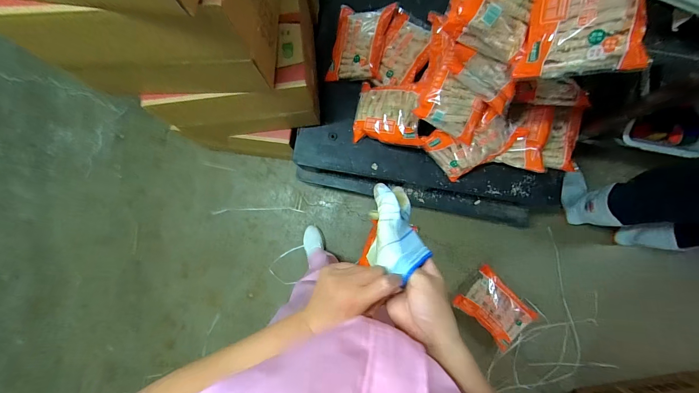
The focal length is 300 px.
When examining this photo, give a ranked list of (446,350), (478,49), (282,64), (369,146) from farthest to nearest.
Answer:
(369,146)
(282,64)
(478,49)
(446,350)

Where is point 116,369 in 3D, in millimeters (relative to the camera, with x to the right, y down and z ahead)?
(-1081, 801, 1408)

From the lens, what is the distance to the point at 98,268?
54.51 inches

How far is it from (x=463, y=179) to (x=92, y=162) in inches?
67.67

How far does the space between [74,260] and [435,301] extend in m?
1.740

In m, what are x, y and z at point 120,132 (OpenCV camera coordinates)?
(-1.129, -0.314, 1.498)

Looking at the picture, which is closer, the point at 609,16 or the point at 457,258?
the point at 609,16

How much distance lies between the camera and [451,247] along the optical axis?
136.2cm

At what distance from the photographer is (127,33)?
0.617 meters

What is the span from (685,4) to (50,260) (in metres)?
2.242

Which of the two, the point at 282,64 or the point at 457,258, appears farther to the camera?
the point at 457,258

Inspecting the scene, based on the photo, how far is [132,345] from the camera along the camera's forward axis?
4.634ft

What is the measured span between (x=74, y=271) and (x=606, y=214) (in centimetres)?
224.7

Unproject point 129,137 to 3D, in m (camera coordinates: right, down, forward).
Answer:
(-1.079, -0.289, 1.485)

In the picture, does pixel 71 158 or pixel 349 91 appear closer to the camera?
pixel 349 91

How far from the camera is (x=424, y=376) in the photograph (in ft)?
0.880

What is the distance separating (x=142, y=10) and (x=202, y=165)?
957 millimetres

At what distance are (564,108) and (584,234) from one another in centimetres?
78.7

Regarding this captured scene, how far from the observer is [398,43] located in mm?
1146

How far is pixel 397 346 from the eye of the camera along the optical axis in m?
0.286

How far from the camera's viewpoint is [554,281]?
53.23 inches

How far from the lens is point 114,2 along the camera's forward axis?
1.812ft

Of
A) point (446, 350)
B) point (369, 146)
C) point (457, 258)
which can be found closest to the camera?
point (446, 350)
